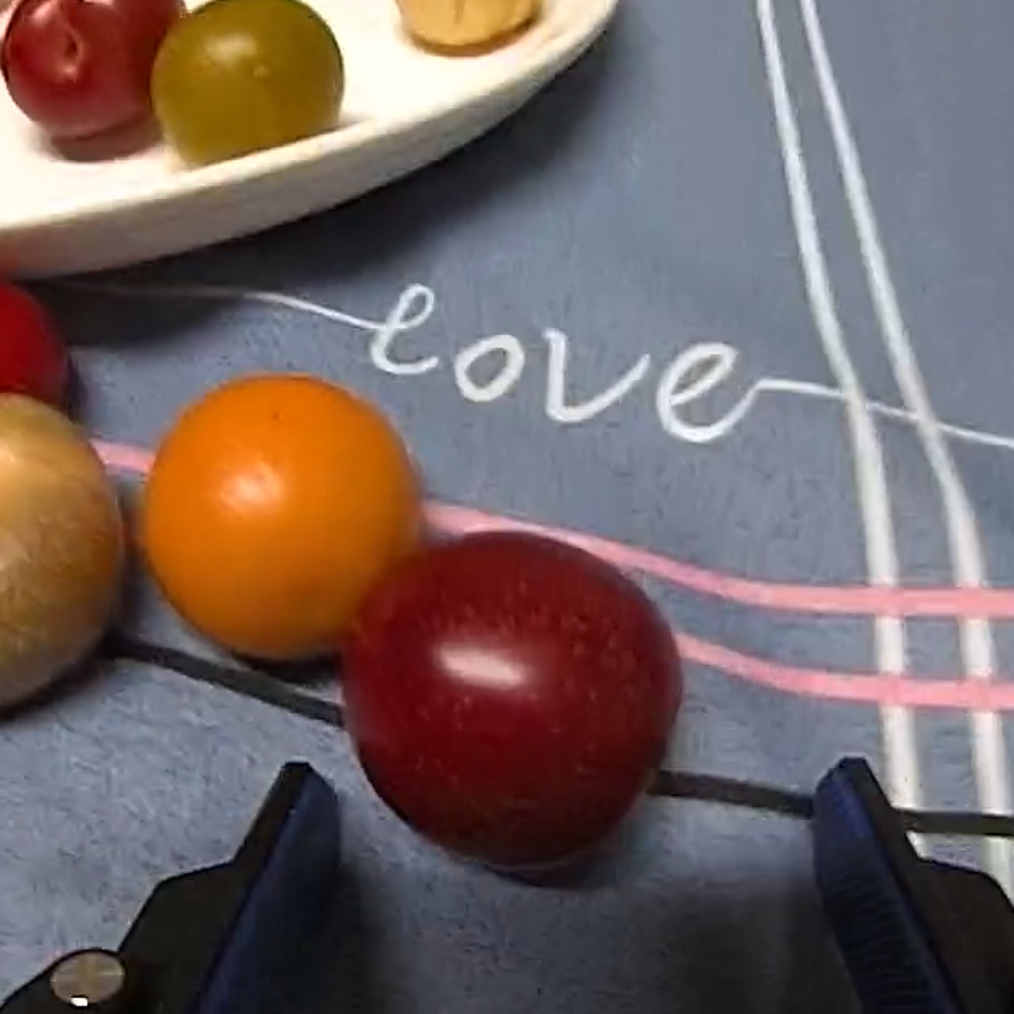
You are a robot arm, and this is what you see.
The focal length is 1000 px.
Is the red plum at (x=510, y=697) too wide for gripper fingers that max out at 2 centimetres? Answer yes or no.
Yes
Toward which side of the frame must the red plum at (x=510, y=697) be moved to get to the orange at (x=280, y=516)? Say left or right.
Left
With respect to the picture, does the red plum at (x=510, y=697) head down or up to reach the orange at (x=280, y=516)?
Up
